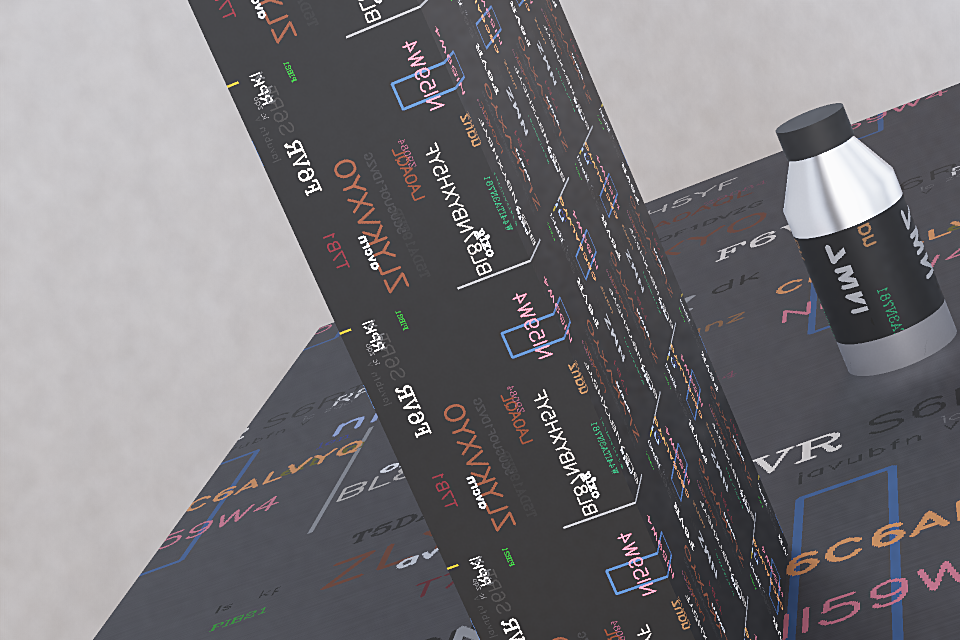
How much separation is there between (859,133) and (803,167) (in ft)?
1.561

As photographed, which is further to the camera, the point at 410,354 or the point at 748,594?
the point at 748,594

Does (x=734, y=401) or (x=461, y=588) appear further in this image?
(x=734, y=401)

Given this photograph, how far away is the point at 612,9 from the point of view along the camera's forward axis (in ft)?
14.959

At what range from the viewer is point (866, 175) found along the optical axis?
980 millimetres

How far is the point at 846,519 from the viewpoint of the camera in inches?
33.78

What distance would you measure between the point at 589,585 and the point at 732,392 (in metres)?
0.417

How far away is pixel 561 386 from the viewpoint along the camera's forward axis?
63.7 centimetres

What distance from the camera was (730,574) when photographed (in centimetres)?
73.4

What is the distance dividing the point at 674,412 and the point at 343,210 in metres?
0.158

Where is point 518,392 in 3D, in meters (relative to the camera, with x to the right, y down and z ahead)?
(0.010, 0.019, 0.639)

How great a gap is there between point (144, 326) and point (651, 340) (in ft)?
9.893

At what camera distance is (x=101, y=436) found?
3.627 metres

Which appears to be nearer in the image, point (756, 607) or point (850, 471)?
point (756, 607)

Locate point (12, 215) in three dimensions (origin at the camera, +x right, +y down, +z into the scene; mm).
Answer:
(-699, -156, 3570)

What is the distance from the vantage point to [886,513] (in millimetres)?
847

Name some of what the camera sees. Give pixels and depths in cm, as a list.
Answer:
- bottle (860, 246): 98.1 cm

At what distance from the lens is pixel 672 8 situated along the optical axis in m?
4.682
